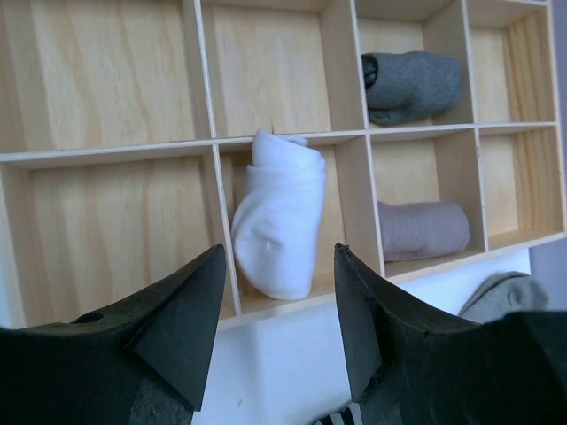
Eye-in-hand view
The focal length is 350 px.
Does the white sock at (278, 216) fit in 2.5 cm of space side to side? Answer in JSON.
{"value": false}

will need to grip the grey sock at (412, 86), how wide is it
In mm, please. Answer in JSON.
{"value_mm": 56}

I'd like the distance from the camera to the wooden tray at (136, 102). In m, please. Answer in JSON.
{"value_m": 0.235}

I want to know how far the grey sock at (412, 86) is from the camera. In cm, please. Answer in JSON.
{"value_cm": 26.6}

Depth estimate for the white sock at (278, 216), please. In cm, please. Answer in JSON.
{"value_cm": 21.5}

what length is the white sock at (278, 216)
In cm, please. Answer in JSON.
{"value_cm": 10.3}

